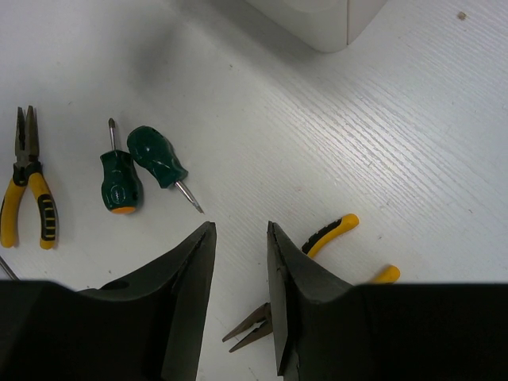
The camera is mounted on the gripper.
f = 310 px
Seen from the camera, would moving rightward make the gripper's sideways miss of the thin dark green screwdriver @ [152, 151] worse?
yes

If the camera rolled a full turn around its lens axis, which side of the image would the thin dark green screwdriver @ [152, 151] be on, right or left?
left

